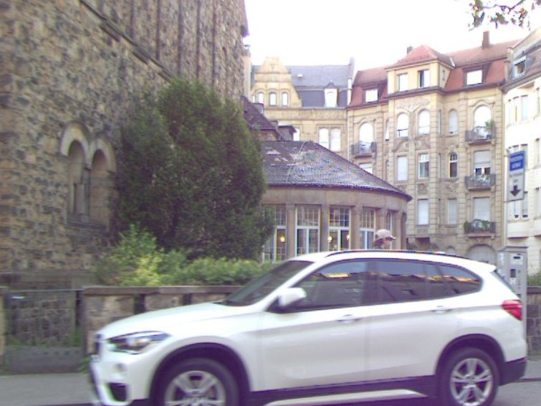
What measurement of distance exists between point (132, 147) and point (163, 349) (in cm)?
1117

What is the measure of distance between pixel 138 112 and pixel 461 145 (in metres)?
43.8

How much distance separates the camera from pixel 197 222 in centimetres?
1653

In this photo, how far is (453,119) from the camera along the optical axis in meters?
58.1

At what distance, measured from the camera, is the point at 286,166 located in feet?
107

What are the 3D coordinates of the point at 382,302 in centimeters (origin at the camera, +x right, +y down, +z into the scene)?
(108, 91, 664)

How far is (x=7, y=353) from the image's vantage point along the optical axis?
10788 millimetres

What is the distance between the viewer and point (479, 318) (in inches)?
270

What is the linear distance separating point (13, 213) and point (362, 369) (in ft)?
28.4

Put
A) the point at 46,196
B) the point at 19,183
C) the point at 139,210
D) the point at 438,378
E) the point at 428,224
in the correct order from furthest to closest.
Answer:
the point at 428,224 → the point at 139,210 → the point at 46,196 → the point at 19,183 → the point at 438,378

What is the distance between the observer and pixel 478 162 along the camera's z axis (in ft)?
184

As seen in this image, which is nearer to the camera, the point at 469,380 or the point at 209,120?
the point at 469,380

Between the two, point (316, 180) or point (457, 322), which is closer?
point (457, 322)

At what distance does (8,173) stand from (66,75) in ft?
9.62

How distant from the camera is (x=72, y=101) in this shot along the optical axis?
15.5 m

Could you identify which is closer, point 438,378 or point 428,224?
point 438,378

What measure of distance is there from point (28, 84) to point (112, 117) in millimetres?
3774

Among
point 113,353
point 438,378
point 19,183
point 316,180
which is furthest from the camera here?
point 316,180

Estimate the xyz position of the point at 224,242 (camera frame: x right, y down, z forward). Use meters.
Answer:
(-1.01, 0.89, 16.81)

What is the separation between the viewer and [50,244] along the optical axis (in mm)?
14583

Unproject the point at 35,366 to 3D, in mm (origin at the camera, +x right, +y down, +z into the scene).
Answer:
(-2961, 2031, 9582)

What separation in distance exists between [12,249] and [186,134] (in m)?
4.82

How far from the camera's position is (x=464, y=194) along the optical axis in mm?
56522
